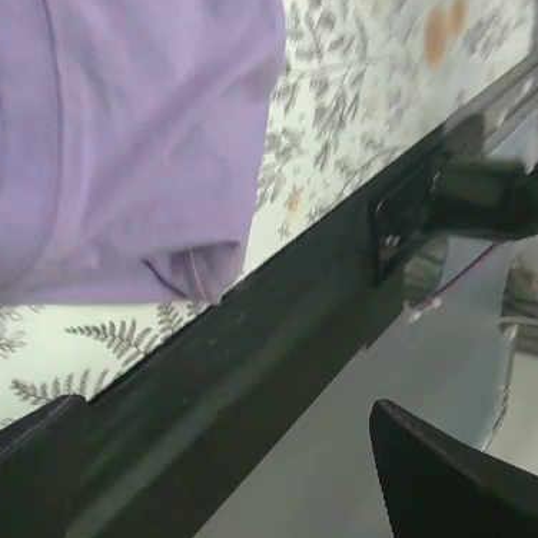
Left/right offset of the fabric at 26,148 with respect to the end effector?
left 6.6 cm
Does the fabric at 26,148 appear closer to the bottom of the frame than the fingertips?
no
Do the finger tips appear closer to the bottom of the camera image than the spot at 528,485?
no
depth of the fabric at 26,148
18.4 cm
